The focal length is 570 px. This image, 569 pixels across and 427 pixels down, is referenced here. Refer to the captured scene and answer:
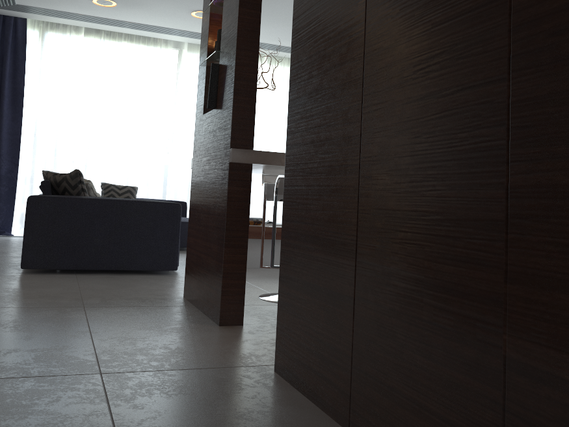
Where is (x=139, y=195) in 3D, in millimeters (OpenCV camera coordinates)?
(-1819, -229, 7184)

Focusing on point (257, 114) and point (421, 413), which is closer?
point (421, 413)

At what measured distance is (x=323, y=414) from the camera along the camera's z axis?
1.54 meters

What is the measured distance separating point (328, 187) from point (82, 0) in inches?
207

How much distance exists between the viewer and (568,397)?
85 cm

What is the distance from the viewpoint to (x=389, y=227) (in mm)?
1292

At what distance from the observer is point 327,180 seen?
159cm

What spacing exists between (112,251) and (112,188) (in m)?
2.68

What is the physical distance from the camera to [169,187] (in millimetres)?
7406

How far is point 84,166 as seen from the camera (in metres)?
6.91

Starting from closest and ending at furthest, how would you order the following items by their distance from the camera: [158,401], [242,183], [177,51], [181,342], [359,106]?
[359,106], [158,401], [181,342], [242,183], [177,51]

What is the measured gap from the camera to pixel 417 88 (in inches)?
47.4

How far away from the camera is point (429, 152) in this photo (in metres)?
1.16

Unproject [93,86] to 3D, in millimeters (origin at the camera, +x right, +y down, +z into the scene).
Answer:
(-2366, -1570, 6929)

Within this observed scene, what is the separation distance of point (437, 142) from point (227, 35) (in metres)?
1.75

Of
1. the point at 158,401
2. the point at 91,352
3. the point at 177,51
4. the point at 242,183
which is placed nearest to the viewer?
the point at 158,401

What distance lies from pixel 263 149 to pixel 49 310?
532 centimetres

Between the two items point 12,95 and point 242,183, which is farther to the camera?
point 12,95

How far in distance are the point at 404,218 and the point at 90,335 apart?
1460mm

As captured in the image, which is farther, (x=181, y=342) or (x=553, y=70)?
(x=181, y=342)

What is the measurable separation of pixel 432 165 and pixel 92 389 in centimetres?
110

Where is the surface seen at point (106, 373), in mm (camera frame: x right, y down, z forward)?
(-533, 474, 1767)

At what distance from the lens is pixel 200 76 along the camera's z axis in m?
3.10
